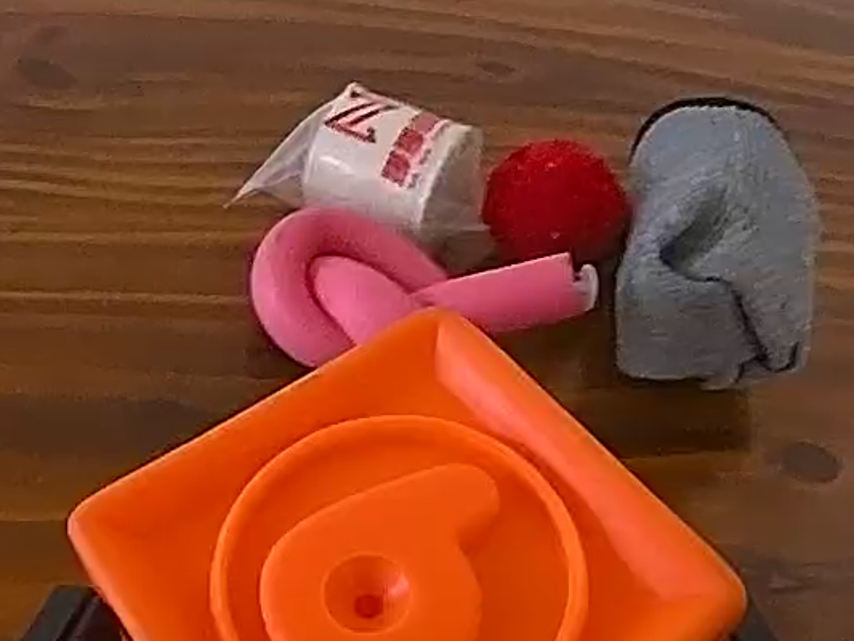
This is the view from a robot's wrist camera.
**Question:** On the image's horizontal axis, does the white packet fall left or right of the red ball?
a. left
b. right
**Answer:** a.

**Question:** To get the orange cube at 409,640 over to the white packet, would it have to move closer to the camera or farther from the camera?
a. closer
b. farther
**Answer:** b.

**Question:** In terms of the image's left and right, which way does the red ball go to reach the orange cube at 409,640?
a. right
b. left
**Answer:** b.

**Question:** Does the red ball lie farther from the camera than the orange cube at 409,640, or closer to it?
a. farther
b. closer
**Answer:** a.

